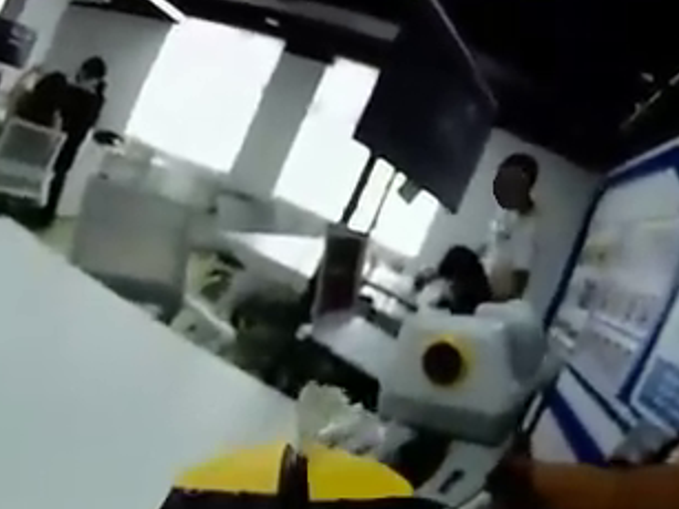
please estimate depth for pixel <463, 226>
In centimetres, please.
454.8
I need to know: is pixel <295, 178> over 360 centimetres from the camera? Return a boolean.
true
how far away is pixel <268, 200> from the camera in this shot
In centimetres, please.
489.3
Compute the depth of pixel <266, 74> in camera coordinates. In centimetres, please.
517.4
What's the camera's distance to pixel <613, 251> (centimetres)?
322.9
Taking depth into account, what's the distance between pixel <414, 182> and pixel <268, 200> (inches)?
155.5
